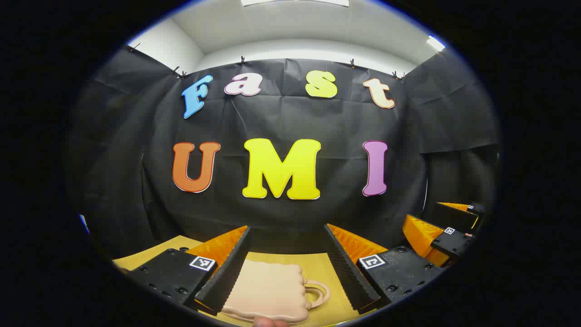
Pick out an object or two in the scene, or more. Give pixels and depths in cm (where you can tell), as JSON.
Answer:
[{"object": "table", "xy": [324, 268], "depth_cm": 42.0}, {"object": "pale pink suitcase", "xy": [268, 291]}]

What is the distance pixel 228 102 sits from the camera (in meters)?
0.58

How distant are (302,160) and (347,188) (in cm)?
24.4

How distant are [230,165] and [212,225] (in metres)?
0.36

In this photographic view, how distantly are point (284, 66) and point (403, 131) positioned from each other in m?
0.75

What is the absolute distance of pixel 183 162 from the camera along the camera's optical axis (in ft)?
1.87

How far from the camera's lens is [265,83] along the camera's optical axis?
1.928 feet

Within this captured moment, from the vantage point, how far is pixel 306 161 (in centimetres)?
58.3

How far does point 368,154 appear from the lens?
0.59m

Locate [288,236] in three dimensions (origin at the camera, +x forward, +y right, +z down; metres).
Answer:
(0.583, -0.005, 0.370)

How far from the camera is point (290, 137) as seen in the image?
593mm

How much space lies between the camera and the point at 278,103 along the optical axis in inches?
23.29

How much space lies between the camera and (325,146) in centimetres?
59.7

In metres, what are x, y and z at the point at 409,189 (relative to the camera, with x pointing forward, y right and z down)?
(0.594, 0.677, 0.156)

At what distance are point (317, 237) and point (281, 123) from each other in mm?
608
